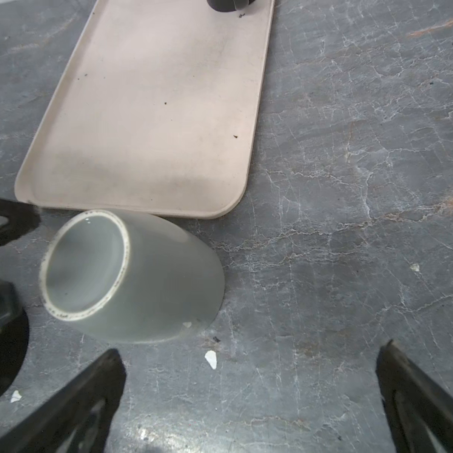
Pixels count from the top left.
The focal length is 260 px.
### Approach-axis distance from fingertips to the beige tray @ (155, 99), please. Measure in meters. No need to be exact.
0.26 meters from the fingertips.

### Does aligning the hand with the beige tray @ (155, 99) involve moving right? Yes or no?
no

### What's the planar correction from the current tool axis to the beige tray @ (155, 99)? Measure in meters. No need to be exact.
It's 0.11 meters left and 0.07 meters up.

